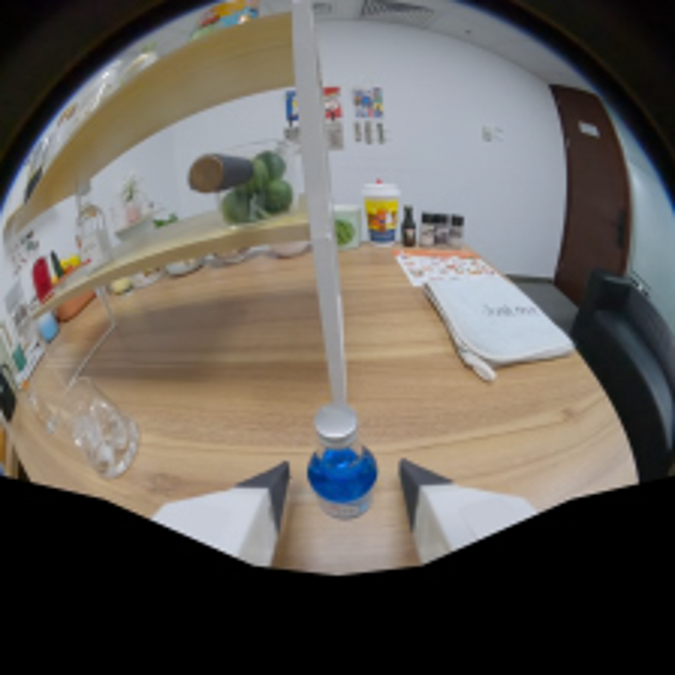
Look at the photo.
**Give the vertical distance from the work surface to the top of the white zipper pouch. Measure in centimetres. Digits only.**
2.1

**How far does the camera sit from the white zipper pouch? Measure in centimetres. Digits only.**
28.7

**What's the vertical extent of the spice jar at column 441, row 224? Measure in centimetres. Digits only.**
7.1

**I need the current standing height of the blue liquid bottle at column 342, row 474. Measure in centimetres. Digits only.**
10.0

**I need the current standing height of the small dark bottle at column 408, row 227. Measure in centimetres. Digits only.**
8.9

